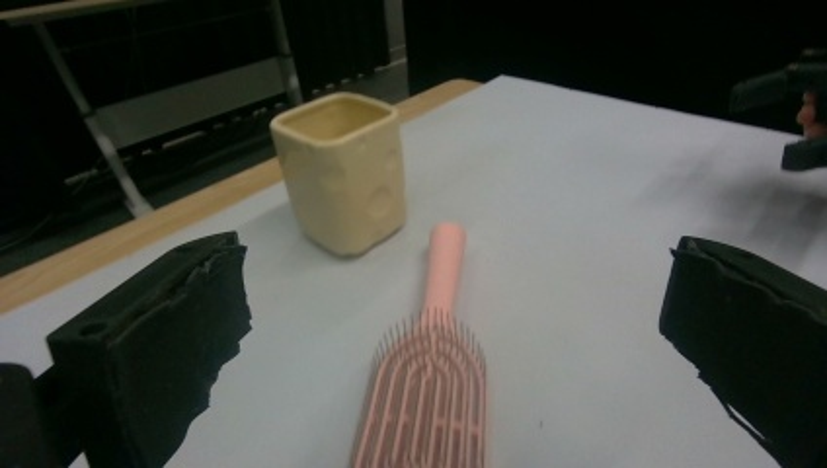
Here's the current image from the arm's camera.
<question>Does the pink handle @ <449, 233> surpass 5 centimetres in width? Yes or no?</question>
<answer>No</answer>
<question>Measure the width of the cup @ <336, 141> from the image. (Unit: centimetres)</question>
<answer>10.0 centimetres</answer>
<question>Camera-to-cup @ <336, 141> range (centimetres)?</question>
<answer>29.8 centimetres</answer>
<question>i need the depth for the pink handle @ <449, 233>
(Unit: centimetres)</question>
<answer>34.3 centimetres</answer>
